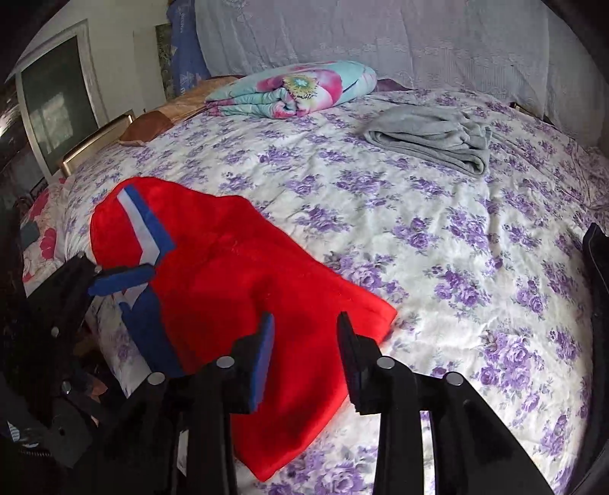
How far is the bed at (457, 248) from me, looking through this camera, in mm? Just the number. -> 212
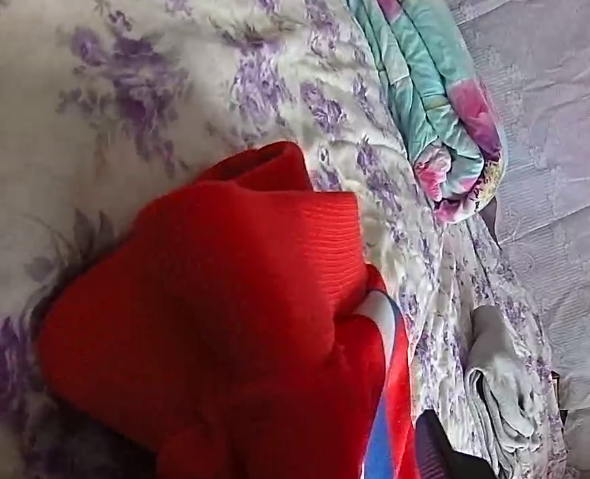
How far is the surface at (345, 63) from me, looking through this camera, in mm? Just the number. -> 351
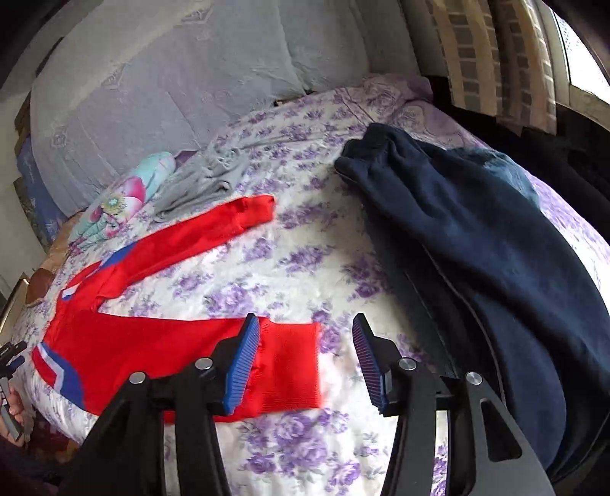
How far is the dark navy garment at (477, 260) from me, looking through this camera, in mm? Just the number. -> 128
